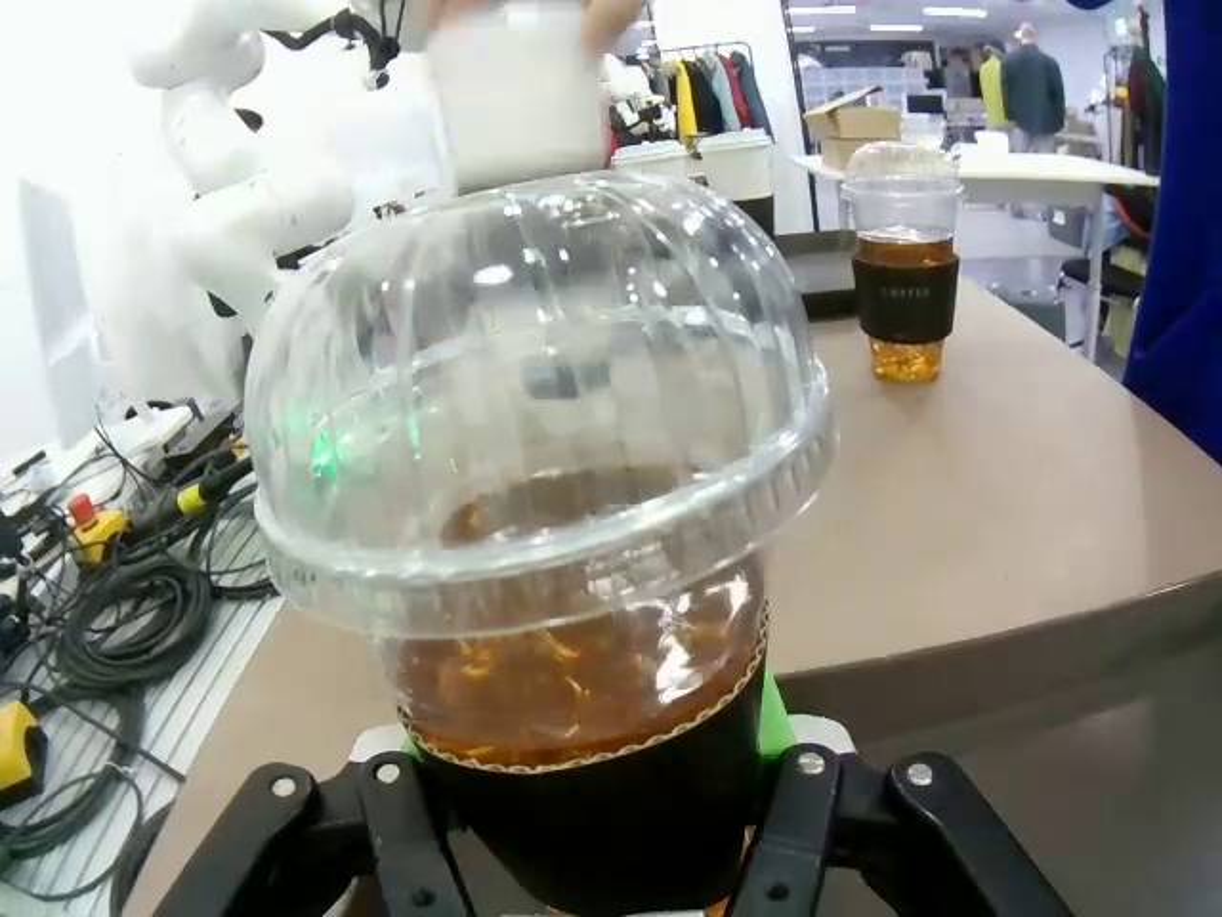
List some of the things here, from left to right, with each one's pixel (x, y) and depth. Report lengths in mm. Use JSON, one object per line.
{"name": "red emergency stop button", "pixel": [83, 511], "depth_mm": 726}
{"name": "clear dome lid", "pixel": [569, 398], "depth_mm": 81}
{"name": "white paper cup", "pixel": [669, 159], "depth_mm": 735}
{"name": "white paper cup", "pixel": [737, 165], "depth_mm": 736}
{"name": "black tray", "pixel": [820, 264], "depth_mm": 812}
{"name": "cardboard box", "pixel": [842, 127], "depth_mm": 1604}
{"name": "black cup sleeve", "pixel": [894, 304], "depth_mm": 457}
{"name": "clear dome lid", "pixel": [896, 161], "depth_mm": 406}
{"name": "yellow jacket", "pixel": [991, 71], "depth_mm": 4746}
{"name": "white table", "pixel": [1054, 180], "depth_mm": 1613}

